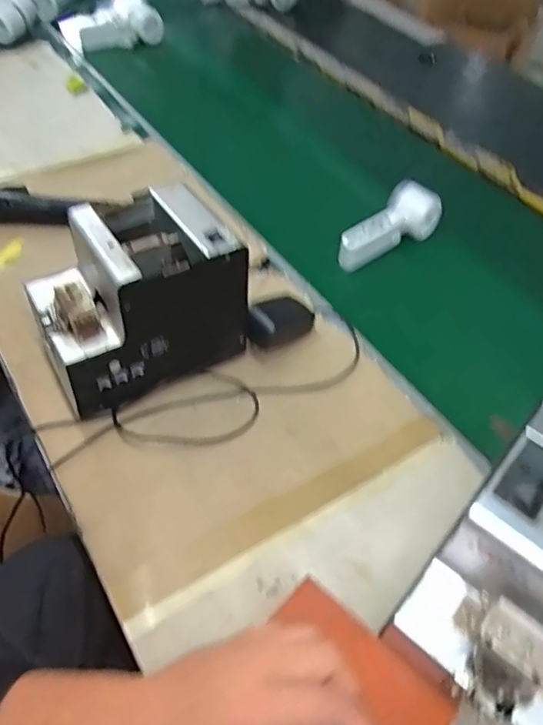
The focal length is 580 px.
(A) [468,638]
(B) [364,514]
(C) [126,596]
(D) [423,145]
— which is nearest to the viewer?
(A) [468,638]

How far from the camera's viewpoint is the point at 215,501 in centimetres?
51.2

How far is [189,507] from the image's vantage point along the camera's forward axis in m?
0.504

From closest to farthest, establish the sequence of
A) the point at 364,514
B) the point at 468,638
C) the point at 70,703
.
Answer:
the point at 70,703, the point at 468,638, the point at 364,514

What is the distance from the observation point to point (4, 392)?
110.1 cm

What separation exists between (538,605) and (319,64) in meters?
1.138

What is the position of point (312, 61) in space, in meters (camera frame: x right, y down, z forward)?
(0.087, -0.636, 1.217)

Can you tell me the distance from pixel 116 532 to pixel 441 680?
268mm

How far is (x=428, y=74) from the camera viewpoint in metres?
1.344

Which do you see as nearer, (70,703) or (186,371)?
(70,703)

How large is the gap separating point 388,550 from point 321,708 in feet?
0.611

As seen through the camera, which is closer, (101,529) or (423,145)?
(101,529)

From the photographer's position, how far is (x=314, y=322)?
2.138 feet

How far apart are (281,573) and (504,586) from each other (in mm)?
174

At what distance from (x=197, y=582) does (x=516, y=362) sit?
0.495 m

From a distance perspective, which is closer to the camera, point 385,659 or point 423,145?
point 385,659

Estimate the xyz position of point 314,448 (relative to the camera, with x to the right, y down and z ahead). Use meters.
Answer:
(0.042, 0.083, 0.555)

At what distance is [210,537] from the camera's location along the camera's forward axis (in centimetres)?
48.7

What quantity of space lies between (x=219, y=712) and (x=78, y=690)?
84mm

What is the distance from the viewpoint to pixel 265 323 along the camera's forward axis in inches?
23.80

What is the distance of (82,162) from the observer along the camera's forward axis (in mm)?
905

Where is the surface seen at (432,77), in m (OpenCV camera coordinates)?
(0.374, -0.662, 1.339)

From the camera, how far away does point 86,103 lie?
103.9 centimetres
